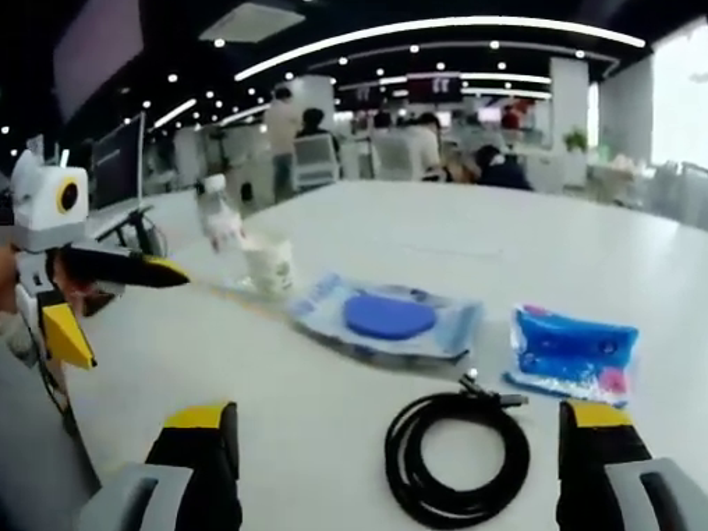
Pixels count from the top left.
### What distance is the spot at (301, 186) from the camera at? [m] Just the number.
2.97

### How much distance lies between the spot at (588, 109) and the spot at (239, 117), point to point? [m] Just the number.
6.50

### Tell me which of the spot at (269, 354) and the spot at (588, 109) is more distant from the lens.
spot at (588, 109)

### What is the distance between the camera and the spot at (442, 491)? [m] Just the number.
0.14

